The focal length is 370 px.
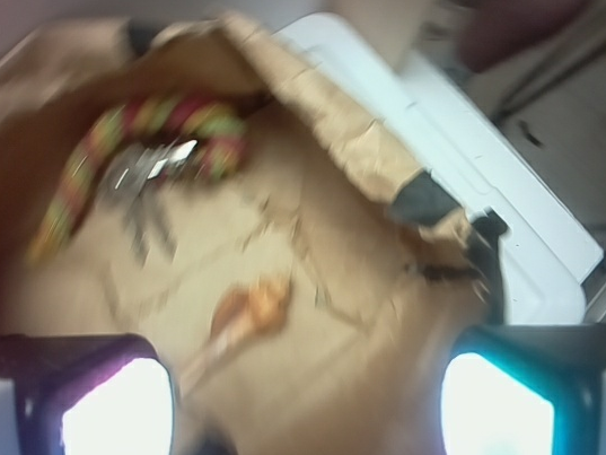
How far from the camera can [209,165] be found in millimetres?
225

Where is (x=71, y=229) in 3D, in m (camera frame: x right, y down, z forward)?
(-0.144, 0.001, 0.224)

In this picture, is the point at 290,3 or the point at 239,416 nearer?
the point at 239,416

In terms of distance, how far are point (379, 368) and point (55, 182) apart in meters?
0.223

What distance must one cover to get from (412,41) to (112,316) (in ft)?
0.840

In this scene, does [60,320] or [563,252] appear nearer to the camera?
[60,320]

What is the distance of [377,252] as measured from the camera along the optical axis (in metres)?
0.244

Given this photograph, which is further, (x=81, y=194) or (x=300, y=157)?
(x=300, y=157)

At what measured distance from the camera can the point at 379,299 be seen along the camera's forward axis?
23.6cm

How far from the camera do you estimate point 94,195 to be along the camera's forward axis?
0.762 feet

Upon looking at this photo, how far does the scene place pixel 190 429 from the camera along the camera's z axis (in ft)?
0.671

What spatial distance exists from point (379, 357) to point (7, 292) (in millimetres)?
231

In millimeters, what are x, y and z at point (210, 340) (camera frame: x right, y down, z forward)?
(-55, 67, 219)

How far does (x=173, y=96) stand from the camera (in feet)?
0.660

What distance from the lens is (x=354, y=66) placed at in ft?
0.908

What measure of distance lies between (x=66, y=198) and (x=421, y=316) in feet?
0.724

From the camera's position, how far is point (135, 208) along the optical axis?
231 mm

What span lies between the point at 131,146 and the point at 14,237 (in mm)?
92

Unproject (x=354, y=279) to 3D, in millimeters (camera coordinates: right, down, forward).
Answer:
(33, 33, 238)

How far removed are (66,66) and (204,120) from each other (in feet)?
0.232

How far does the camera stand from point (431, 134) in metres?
0.271
